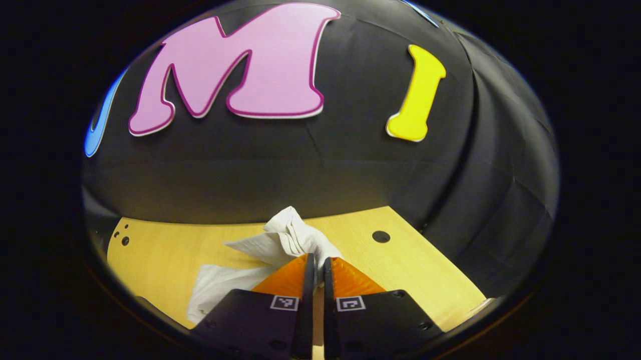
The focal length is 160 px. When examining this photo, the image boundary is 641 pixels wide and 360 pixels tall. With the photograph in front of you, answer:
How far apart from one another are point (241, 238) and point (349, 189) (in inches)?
12.70

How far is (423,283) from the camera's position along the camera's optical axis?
0.260 meters

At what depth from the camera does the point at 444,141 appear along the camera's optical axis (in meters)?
0.403

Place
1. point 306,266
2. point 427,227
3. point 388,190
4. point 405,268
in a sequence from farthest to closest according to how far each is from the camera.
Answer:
point 427,227, point 388,190, point 405,268, point 306,266

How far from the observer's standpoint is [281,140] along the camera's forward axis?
0.840 feet

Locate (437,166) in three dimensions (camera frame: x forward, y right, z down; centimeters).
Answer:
(47.2, 43.1, -7.1)

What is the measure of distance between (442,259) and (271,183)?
1.783ft

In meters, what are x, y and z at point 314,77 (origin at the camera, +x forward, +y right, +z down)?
(0.199, -0.009, -0.186)

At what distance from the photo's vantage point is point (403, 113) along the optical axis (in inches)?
11.52

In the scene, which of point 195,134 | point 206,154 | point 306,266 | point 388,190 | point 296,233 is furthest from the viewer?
point 388,190

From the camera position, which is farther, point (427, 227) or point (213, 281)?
point (427, 227)

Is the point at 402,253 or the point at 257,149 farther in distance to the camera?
the point at 402,253

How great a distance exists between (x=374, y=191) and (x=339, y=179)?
0.470 ft

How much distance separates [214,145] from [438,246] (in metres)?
0.893

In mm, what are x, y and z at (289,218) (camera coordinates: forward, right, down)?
(183, -37, 48)

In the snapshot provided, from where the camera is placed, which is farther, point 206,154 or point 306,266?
point 206,154

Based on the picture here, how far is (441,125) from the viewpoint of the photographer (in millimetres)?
355

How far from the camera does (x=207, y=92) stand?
0.152 m

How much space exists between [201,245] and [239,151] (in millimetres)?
314

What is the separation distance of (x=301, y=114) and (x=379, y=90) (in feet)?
0.533

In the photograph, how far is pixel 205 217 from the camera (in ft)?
1.094

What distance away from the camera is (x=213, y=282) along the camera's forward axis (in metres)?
0.202

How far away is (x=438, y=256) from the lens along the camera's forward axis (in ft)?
1.118
